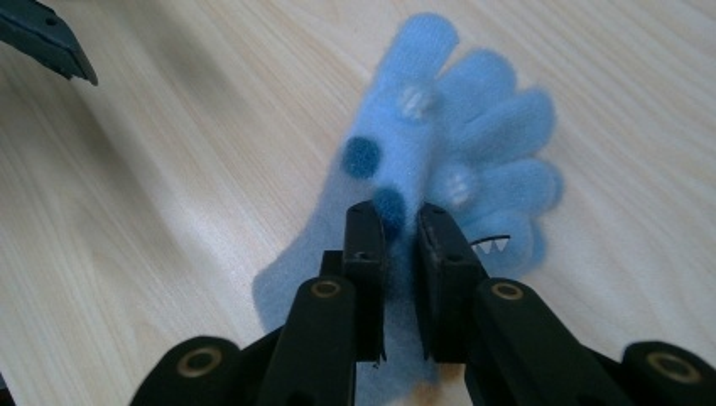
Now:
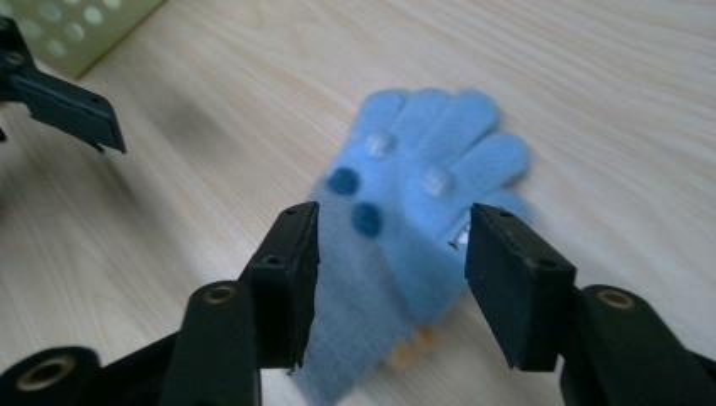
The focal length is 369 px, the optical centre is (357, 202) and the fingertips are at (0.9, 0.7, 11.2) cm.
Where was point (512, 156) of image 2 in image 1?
[543, 184]
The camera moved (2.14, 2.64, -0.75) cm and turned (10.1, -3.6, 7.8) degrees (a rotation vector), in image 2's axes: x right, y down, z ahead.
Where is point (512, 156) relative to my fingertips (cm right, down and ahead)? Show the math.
Same point in image 1: (543, 184)
Lens distortion: small
With the camera's turn undone = (543, 184) rotated by (-10.1, 3.6, -7.8) degrees = (573, 222)
Disparity in y = 222 − 156 = 66 px
Pixels from centre = 222 − 202 = 20 px
Depth = (focal length × move down − pixels from centre × move ahead) ÷ disparity = (369 × 2.64 − 20 × (-0.75)) ÷ 66 = (974.16 − (-15)) ÷ 66 = 989.16 ÷ 66 = 15.0 cm
Right of the camera = (x − centre x) × depth ÷ focal length = (512 − 357) × 15.0 ÷ 369 = 6.3 cm
Down from the camera = (y − centre y) × depth ÷ focal length = (156 − 202) × 15.0 ÷ 369 = -1.9 cm
From the fingertips = (right, down, depth) − fingertips = (6.3, -1.9, 15.0) − (0.9, 0.7, 11.2) = (5.4, -2.6, 3.8) cm
Is that point where the fingertips would close? no
